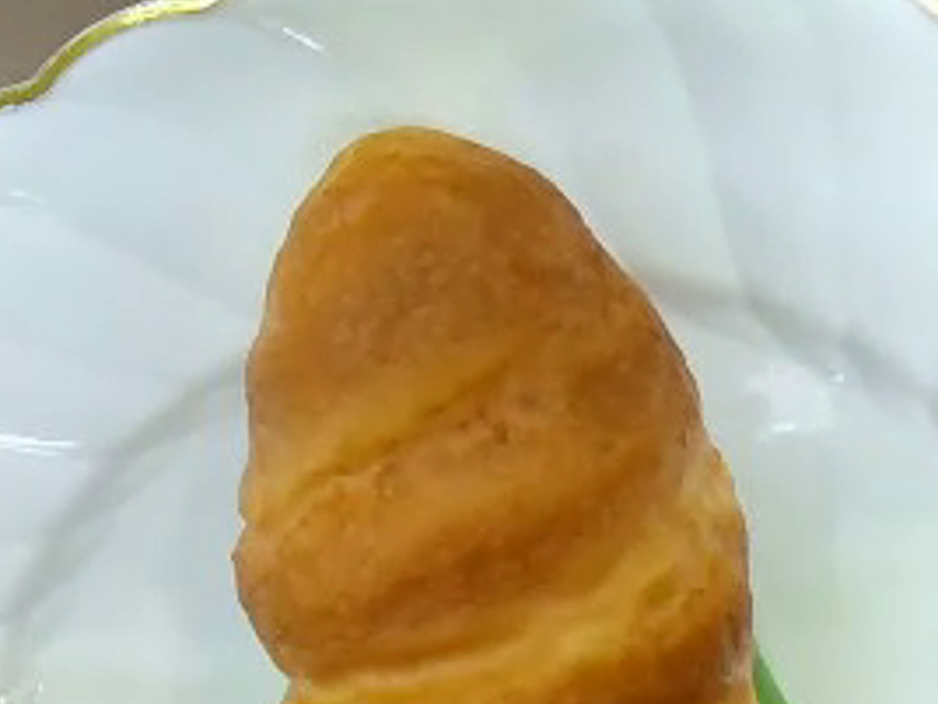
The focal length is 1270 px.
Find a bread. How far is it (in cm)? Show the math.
Location: (488, 551)
Opposite edges: (268, 646), (747, 616)
Apparent size = √((747 - 268)² + (646 - 616)²) = 480 px
Real size ≈ 4.4 cm
Depth = focal length · real size / apparent size = 1270 · 4.4 / 480 = 11.6 cm
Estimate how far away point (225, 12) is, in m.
0.124
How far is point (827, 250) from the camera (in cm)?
13.2
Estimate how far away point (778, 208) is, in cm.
13.1
